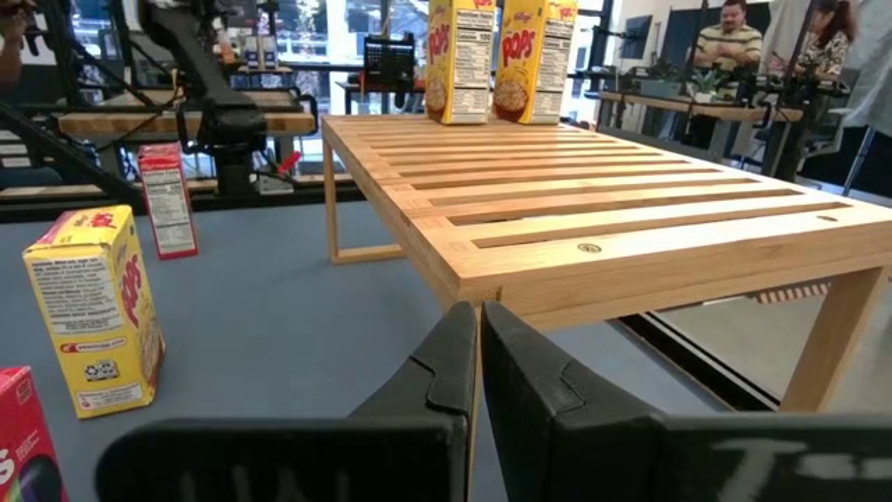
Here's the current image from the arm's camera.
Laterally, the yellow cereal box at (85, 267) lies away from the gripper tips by 21.8 centimetres left.
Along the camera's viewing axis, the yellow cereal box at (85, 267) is 26.1 centimetres out.
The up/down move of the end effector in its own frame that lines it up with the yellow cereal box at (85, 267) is 4.6 centimetres down.
